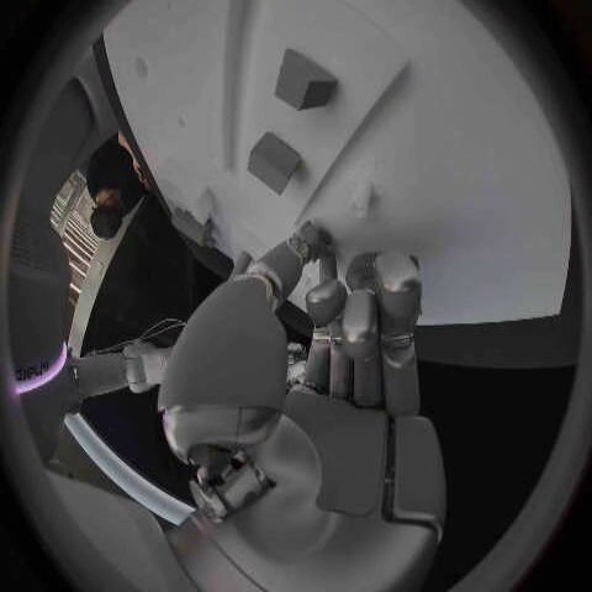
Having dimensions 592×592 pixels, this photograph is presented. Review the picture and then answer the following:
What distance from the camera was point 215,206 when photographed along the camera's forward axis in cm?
17.2

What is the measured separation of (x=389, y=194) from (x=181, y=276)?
4.612 feet

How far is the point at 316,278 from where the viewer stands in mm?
200

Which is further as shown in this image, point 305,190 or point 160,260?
point 160,260

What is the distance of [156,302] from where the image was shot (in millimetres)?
942

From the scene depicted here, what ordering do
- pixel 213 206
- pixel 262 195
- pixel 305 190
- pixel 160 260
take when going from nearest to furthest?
pixel 305 190
pixel 262 195
pixel 213 206
pixel 160 260

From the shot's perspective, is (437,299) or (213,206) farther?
(213,206)

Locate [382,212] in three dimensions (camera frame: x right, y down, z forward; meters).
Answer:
(0.050, -0.040, 0.087)

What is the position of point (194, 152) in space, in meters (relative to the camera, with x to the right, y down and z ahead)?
(-0.086, -0.096, 0.102)

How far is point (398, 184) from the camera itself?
0.068m

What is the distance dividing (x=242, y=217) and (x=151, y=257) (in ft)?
4.063

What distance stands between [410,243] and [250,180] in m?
0.114

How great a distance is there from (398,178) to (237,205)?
141 millimetres

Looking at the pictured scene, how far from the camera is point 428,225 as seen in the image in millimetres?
74

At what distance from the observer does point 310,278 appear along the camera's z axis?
205mm

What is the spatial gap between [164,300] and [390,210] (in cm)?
139.1

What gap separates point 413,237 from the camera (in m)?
0.086

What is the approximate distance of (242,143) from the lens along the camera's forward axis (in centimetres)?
8.9

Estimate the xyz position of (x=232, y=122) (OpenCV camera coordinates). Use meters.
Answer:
(-0.041, -0.087, 0.077)

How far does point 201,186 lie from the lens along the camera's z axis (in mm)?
140

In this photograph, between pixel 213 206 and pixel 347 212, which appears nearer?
pixel 347 212

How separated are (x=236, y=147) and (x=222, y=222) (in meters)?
0.117

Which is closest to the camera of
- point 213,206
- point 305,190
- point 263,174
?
point 263,174
